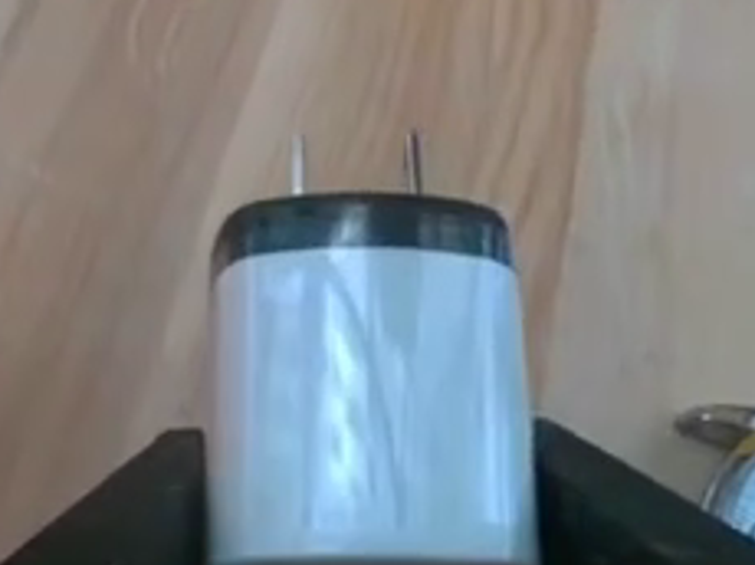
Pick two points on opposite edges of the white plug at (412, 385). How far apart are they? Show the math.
Actual span ≈ 2.7 cm
Edges: (215, 385), (526, 385)
Span in the image = 526 - 215 = 311 px
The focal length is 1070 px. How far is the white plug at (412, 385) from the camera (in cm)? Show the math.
Distance from the camera = focal length × actual span / span in the image = 1070 × 2.7 / 311 = 9.3 cm
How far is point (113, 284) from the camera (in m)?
0.127
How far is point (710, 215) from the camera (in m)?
0.134
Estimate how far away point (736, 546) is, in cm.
7.7
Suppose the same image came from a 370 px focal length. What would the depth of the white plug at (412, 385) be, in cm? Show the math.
Distance from the camera = focal length × actual span / span in the image = 370 × 2.7 / 311 = 3.2 cm
